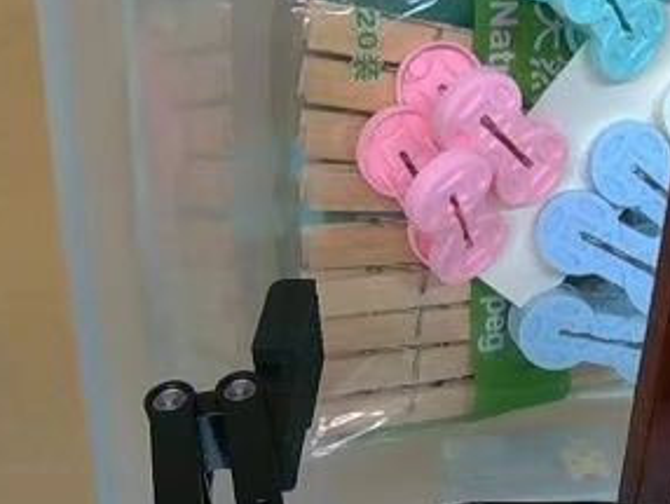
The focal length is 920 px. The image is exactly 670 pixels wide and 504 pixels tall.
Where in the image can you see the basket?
[87,118]

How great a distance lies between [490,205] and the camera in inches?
10.20

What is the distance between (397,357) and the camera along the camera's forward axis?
290 mm

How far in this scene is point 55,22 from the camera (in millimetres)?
285

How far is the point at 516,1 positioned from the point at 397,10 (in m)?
0.034

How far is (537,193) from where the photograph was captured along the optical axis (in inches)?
10.29

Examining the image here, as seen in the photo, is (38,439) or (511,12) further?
(38,439)

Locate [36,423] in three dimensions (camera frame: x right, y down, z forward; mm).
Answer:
(-107, 62, 354)

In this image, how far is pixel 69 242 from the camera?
1.037ft

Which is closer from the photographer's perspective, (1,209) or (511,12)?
(511,12)

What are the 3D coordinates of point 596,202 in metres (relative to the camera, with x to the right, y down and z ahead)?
(0.076, -0.014, 0.262)

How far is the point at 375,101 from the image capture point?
0.848 feet

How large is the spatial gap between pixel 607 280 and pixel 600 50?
0.071 metres

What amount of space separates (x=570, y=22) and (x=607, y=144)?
0.037 metres

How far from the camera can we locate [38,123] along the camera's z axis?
30.4cm

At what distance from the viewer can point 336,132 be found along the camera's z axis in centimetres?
26.4
